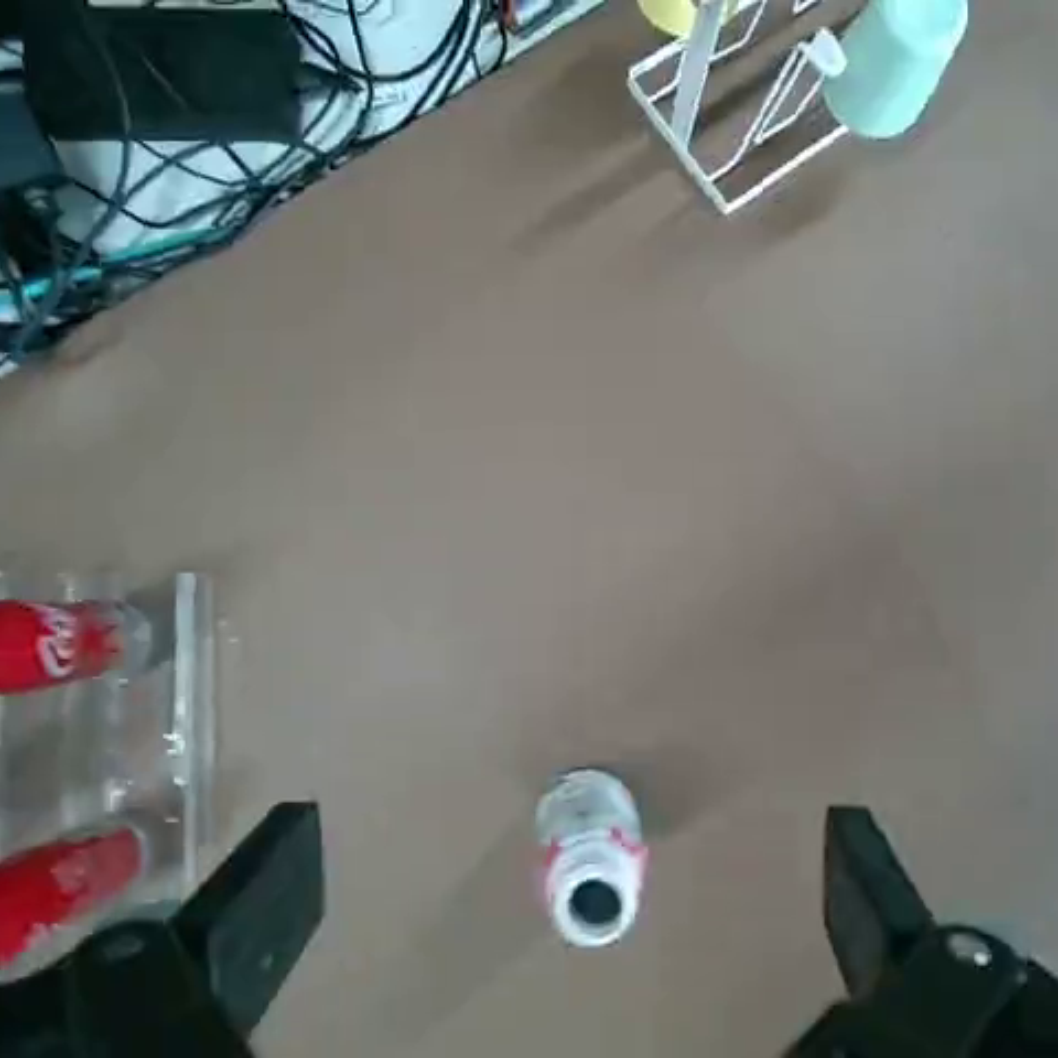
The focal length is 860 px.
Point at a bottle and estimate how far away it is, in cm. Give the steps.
Pixel: (1, 649)
Edge pixels: (35, 602), (35, 688)
Size in the image = 688 − 602 = 86 px
Real size ≈ 4.7 cm
Distance = focal length × real size / size in the image = 860 × 4.7 / 86 = 47.0 cm
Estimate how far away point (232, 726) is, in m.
0.599
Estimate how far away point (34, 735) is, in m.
0.582
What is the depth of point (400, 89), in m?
0.652
